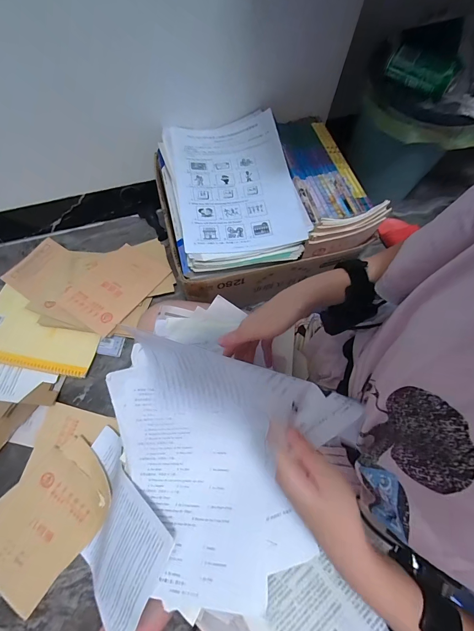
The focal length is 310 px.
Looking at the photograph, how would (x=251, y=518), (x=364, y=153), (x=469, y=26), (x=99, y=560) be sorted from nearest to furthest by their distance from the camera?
(x=251, y=518), (x=99, y=560), (x=469, y=26), (x=364, y=153)

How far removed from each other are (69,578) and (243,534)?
337mm

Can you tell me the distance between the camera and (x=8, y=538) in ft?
1.675

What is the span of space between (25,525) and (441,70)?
104.1 cm

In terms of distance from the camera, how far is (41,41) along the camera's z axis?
0.575 m

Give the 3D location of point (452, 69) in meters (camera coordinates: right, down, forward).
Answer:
(0.351, -0.405, 0.514)

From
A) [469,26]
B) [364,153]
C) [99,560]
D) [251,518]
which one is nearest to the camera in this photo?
[251,518]

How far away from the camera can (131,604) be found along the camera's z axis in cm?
41.9

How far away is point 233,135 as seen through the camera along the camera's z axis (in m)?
0.611

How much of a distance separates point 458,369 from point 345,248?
37.4cm

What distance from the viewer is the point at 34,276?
0.666 meters

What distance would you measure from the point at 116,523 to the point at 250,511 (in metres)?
0.216

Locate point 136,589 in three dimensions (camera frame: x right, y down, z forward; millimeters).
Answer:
(-139, 376, 420)

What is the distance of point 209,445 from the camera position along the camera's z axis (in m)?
0.470

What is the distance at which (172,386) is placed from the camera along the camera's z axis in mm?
465

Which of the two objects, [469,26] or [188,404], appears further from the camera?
[469,26]

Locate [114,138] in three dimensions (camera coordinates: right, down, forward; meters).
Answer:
(-0.300, -0.432, 0.724)

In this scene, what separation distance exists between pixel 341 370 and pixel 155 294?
40.7 cm

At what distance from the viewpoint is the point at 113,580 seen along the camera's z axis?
44.5cm

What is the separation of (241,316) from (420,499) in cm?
30.5

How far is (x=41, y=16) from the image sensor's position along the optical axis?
0.537m

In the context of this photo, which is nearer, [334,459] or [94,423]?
[334,459]

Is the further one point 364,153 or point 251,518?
point 364,153
